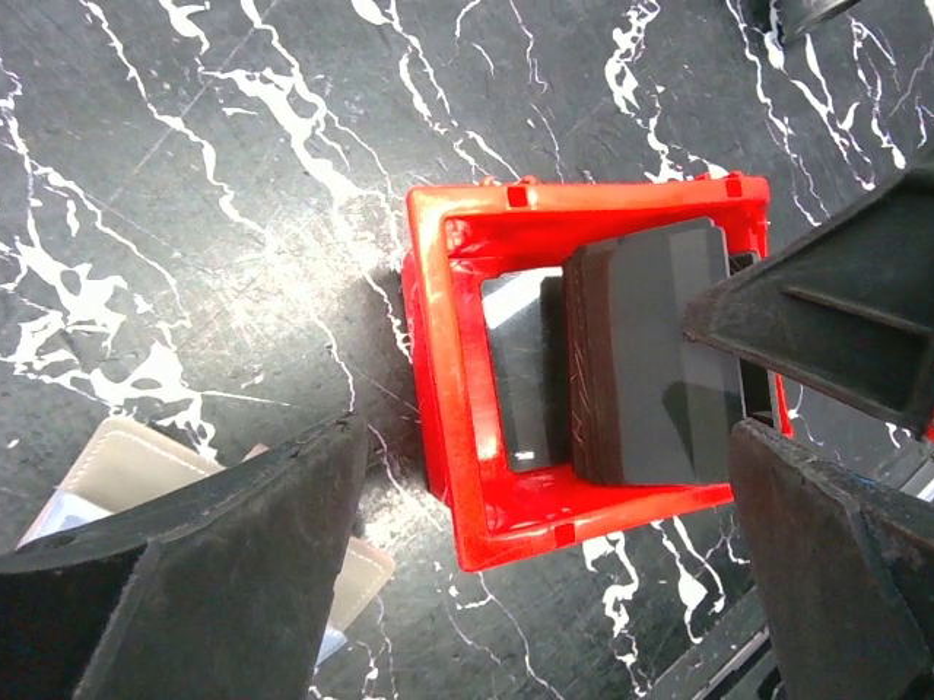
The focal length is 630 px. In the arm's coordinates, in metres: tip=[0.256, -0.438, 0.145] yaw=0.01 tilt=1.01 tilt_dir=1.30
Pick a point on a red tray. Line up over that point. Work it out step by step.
Red tray: at (491, 229)
Where the gripper would land: (479, 423)
Error right in the image ≈ 0.006 m
Error up in the image ≈ 0.064 m
Image right, in the arm's axes = (cos(yaw), sin(yaw)) = (cos(0.01), sin(0.01)) = (1.000, 0.010)
Image up, in the arm's axes = (-sin(yaw), cos(yaw)) = (-0.010, 1.000)
Move = error right × image right + error up × image up = 0.006 × (1.000, 0.010) + 0.064 × (-0.010, 1.000) = (0.005, 0.064) m
Target = tip + move = (0.256, -0.438) + (0.005, 0.064) = (0.261, -0.374) m
Distance to move = √(0.005² + 0.064²) = 0.064 m
Lined up before the move (within 0.02 m)? 0.064 ≥ 0.02, so no
